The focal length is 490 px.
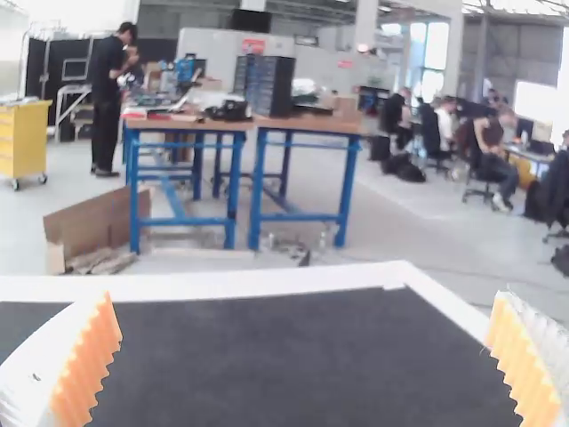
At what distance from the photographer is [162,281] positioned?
1.080 metres

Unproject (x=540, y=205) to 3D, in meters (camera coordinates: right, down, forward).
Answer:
(2.467, -0.183, 4.635)

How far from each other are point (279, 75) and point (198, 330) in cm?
235.4

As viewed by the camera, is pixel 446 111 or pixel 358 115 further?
pixel 446 111

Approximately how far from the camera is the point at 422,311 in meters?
1.089

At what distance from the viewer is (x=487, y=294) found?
3078mm

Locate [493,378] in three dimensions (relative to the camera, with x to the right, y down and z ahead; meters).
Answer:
(0.354, 0.295, 0.825)

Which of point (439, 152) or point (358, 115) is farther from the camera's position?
point (439, 152)

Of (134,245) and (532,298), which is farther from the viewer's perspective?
(532,298)

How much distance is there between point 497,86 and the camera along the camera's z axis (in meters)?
7.453

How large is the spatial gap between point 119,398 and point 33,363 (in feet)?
2.133

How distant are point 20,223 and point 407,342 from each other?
3383mm

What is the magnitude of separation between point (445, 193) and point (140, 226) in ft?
13.970

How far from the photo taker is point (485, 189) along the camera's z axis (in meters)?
6.042

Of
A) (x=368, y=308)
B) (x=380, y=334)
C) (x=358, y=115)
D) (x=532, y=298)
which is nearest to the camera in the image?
(x=380, y=334)

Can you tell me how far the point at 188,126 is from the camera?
2.785 metres

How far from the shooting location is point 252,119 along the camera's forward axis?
2.978m

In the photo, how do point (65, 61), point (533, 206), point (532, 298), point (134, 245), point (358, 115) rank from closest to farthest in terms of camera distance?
point (134, 245) → point (532, 298) → point (358, 115) → point (533, 206) → point (65, 61)

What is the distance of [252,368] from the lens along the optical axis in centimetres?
79.9

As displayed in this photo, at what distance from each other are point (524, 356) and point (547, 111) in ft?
25.023

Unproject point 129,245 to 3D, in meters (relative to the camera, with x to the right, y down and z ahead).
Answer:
(-1.169, 0.149, 3.056)

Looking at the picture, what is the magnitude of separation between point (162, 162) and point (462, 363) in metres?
4.710

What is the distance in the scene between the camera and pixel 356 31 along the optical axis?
8.044 m
